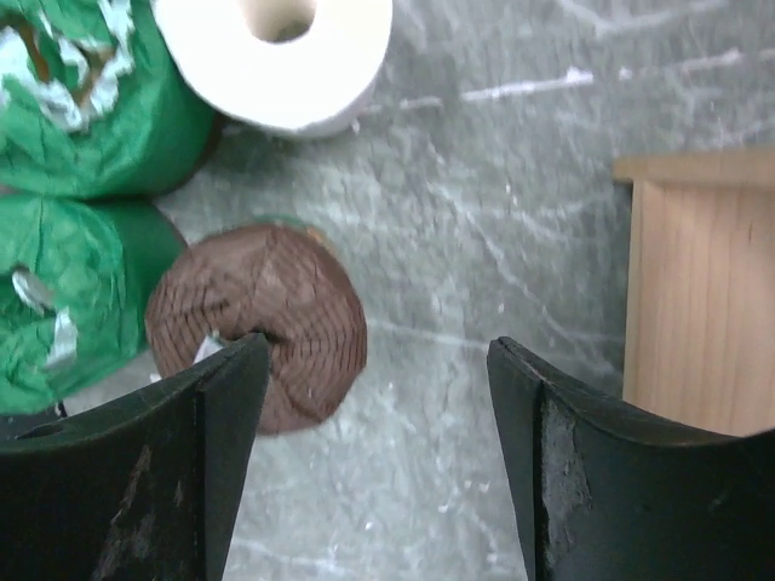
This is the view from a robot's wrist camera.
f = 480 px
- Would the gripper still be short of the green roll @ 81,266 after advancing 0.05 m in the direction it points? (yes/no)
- yes
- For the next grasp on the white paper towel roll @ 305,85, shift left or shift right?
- To center on the white paper towel roll @ 305,85, the arm must translate left.
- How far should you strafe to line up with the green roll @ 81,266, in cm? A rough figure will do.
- The left/right displacement of the green roll @ 81,266 relative to the tool tip is 14 cm left.
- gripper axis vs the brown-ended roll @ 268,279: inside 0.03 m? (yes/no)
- no
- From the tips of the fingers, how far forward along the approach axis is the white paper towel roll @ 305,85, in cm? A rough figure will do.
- Looking down the gripper's axis, the fingertips are behind the white paper towel roll @ 305,85 by 13 cm.
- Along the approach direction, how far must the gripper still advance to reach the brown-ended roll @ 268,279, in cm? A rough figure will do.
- The forward distance from the fingertips along the tool axis to the brown-ended roll @ 268,279 is 7 cm.
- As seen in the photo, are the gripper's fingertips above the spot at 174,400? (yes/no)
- Yes.
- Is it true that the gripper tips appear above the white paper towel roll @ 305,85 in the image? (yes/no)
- No.
